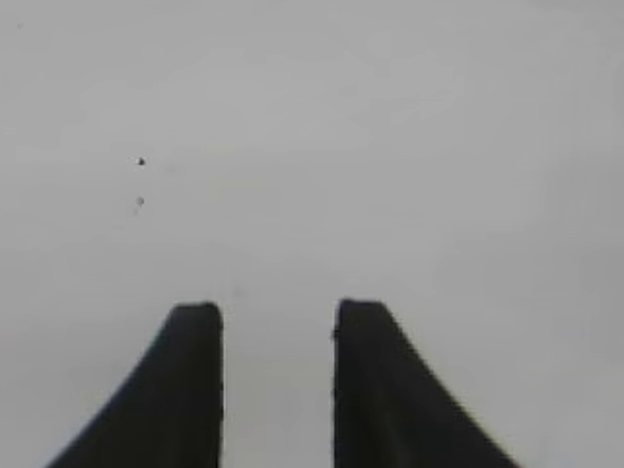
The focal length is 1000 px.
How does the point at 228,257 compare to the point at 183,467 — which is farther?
the point at 228,257

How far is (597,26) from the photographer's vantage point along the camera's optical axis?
1.418 feet

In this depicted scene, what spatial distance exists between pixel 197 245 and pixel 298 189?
0.046 metres

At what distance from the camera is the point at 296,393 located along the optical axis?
0.355 meters

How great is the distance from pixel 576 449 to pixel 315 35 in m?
0.202

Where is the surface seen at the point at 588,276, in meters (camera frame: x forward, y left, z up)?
(0.371, -0.100, -0.015)

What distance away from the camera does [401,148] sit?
15.91 inches

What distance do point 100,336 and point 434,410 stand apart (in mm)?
287

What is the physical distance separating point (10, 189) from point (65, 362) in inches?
3.20

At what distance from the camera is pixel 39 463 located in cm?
34.6

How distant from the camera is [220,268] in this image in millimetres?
380

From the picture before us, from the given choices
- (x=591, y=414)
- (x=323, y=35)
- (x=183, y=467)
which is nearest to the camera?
(x=183, y=467)

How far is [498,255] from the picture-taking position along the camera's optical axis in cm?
37.7

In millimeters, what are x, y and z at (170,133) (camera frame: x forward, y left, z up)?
(413, 59, 42)

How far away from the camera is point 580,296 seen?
36.7 centimetres

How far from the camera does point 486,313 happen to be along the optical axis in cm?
36.6

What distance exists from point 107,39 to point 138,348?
0.151 meters

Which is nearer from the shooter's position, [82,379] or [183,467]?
[183,467]

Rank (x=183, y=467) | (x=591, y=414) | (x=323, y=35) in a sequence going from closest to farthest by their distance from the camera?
(x=183, y=467), (x=591, y=414), (x=323, y=35)

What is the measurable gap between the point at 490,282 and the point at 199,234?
111 mm

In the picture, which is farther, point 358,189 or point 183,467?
point 358,189

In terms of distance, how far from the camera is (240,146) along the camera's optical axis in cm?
40.8

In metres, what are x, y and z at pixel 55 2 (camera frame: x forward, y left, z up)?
(0.454, 0.118, 0.107)
